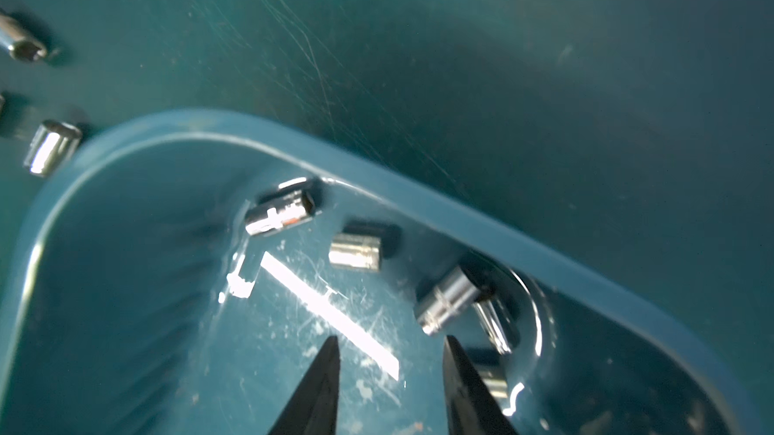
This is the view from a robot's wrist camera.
How far do you have to raise or lower the gripper, in its own frame, to point straight at the small shiny socket at (55, 143)?
(a) up 52mm (b) down 52mm
a
Figure out whether the small shiny socket at (55, 143) lies left or right of the hand.
(a) left (b) right
a
Along the approach axis only, how far from the fingertips to the small shiny socket at (55, 143)?
(a) 55mm (b) 107mm
a
